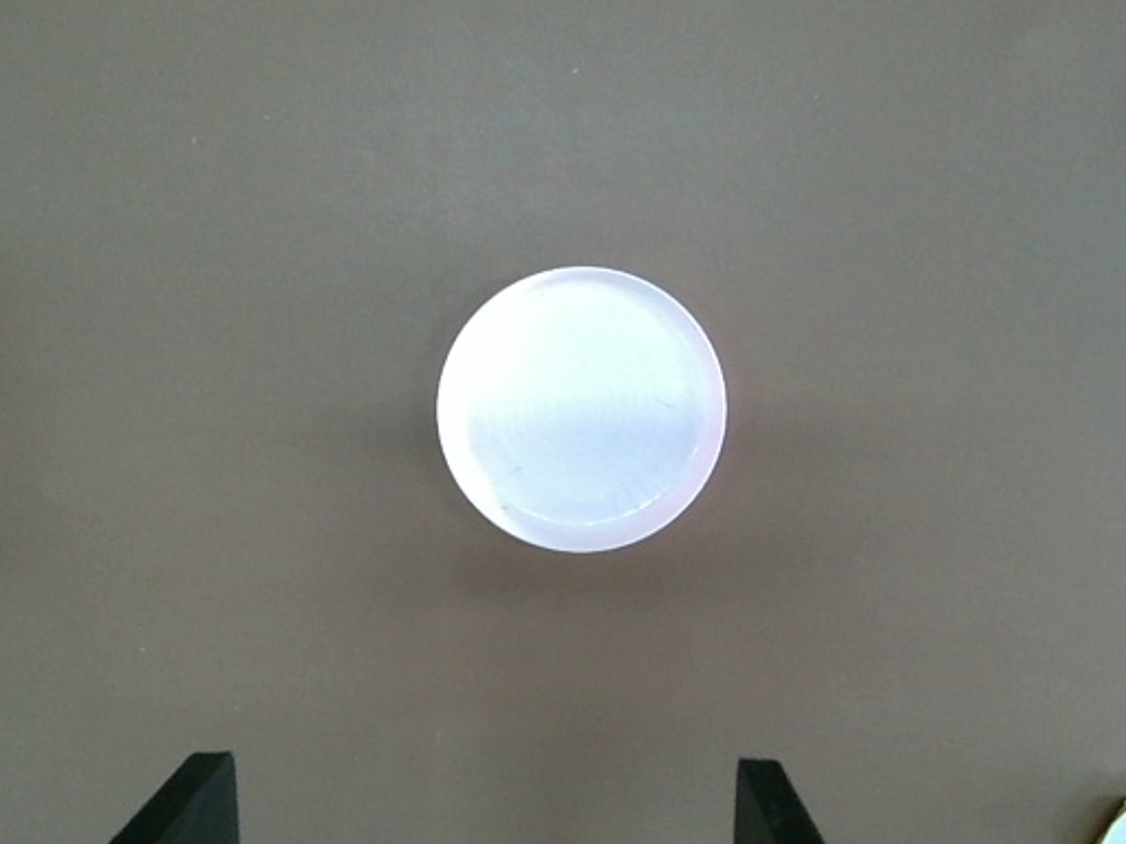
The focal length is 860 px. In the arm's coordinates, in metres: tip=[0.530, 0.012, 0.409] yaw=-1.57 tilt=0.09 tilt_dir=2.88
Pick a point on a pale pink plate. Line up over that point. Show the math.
Pale pink plate: pixel (582, 410)
Where the gripper would land: (541, 434)
Offset right in the picture ~ 0.027 m
Offset up in the picture ~ 0.015 m
Picture right, in the arm's axes = (cos(yaw), sin(yaw)) = (cos(-1.57), sin(-1.57)) = (0.001, -1.000)
Picture up, in the arm's axes = (-sin(yaw), cos(yaw)) = (1.000, 0.001)
Move = offset right * picture right + offset up * picture up = 0.027 * (0.001, -1.000) + 0.015 * (1.000, 0.001) = (0.015, -0.027) m
Goal = tip + move = (0.530, 0.012) + (0.015, -0.027) = (0.545, -0.015) m
Length of the move = sqrt(0.015**2 + (-0.027)**2) = 0.031 m
Already lined up (within 0.02 m)? 0.031 >= 0.02, so no
